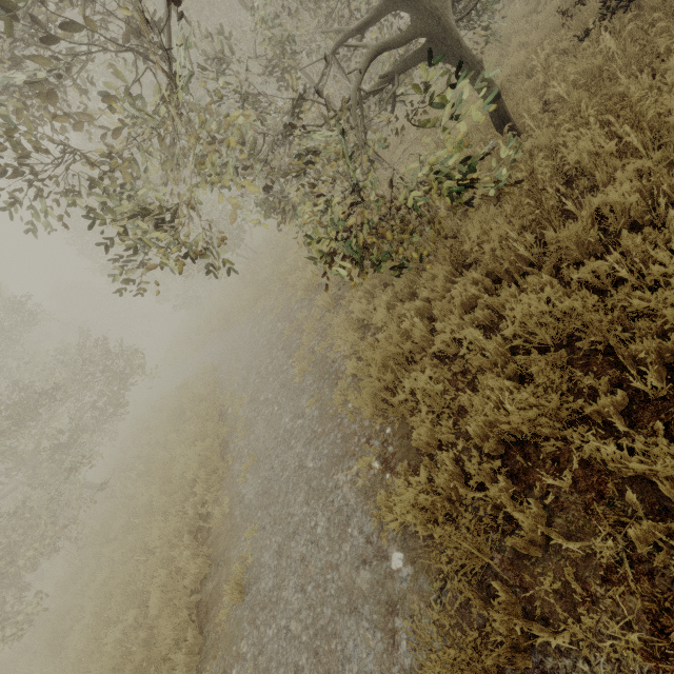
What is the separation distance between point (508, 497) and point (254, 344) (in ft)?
31.2

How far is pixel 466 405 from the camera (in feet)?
12.0

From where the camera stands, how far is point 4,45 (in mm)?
3631

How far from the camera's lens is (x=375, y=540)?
11.7 feet

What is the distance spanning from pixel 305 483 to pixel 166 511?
14.7ft

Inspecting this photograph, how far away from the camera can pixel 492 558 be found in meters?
2.67

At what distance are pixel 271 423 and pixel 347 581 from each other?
3795 mm

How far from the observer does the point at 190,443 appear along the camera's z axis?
9.40 m

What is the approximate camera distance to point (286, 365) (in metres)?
8.05

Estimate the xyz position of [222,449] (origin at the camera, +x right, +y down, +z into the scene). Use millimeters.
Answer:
(-2765, 2715, 8156)

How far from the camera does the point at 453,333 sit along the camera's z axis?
412cm

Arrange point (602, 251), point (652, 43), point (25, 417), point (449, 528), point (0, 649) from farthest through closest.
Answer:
point (25, 417) → point (0, 649) → point (652, 43) → point (602, 251) → point (449, 528)

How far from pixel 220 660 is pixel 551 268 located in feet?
20.2

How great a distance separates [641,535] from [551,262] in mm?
2642

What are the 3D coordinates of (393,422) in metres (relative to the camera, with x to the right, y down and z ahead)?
(0.72, 1.10, 4.33)

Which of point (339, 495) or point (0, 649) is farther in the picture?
point (0, 649)

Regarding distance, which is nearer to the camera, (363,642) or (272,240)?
(363,642)

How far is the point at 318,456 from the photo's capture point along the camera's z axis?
5.12 meters

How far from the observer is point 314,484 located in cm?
482

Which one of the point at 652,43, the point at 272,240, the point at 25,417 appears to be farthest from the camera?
the point at 272,240

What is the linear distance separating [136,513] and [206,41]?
1121cm

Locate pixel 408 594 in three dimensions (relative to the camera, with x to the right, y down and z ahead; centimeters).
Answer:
(63, 229, 300)

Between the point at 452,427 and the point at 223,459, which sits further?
the point at 223,459
